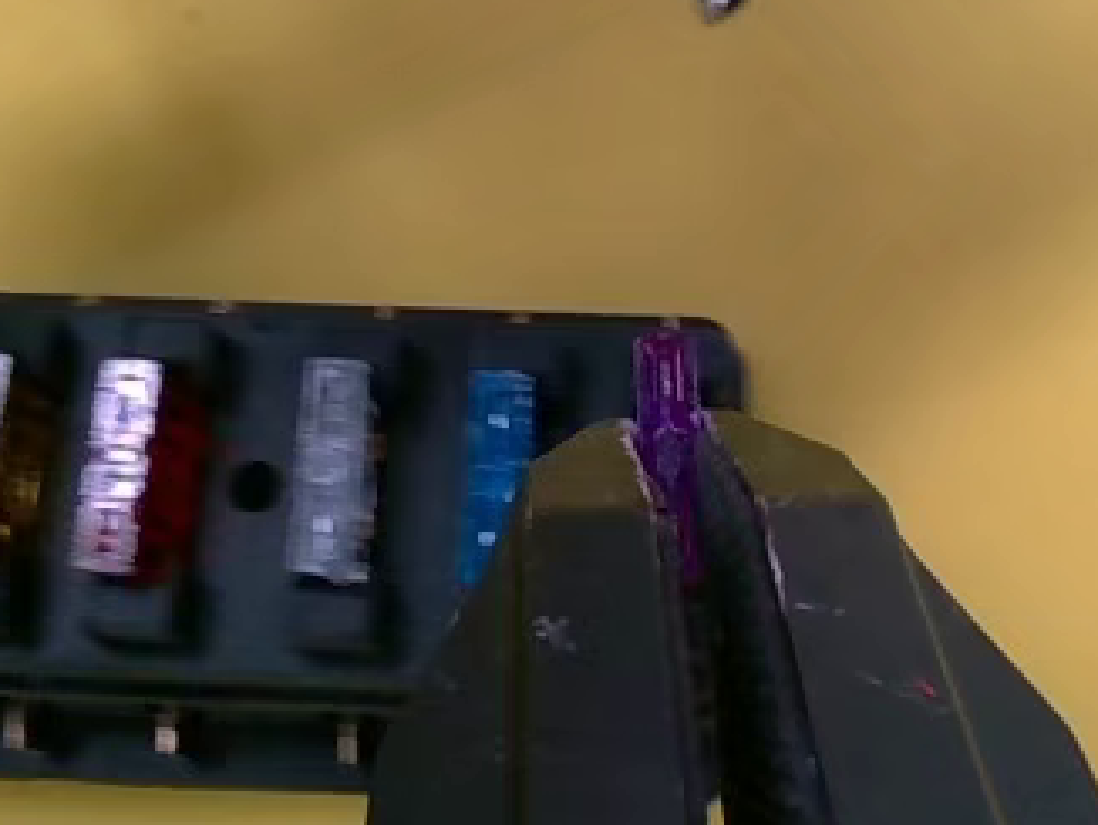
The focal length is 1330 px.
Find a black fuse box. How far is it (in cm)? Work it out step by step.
Pixel: (230, 668)
Endpoints: (193, 781), (211, 303)
Size in pixels = sqrt((211 - 193)^2 + (781 - 303)^2) = 478 px
Real size: about 5.0 cm
Depth = focal length * real size / size in pixels = 1330 * 5.0 / 478 = 13.9 cm
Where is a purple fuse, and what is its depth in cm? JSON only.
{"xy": [665, 365], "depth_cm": 11.6}
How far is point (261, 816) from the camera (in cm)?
14.1
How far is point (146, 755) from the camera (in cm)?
13.8
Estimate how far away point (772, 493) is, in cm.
8.0
